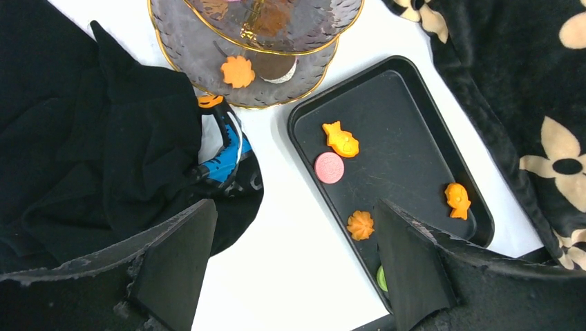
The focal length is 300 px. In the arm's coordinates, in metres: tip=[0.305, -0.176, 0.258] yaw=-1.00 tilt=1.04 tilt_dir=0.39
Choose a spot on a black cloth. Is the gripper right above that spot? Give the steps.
Black cloth: pixel (100, 114)
Spot straight below the gripper: (242, 204)
Offset right in the image ~ -0.148 m
Offset up in the image ~ 0.093 m
Image right, in the arm's axes = (cos(yaw), sin(yaw)) = (cos(-1.00), sin(-1.00)) = (0.540, -0.841)
Image up, in the arm's axes = (-sin(yaw), cos(yaw)) = (0.841, 0.540)
Move = offset right * image right + offset up * image up = -0.148 * (0.540, -0.841) + 0.093 * (0.841, 0.540) = (-0.002, 0.175) m
New position = tip + move = (0.305, -0.176) + (-0.002, 0.175) = (0.303, -0.001) m
Length of the move = sqrt((-0.002)**2 + 0.175**2) = 0.175 m
Lined up (within 0.02 m)? 0.175 >= 0.02, so no
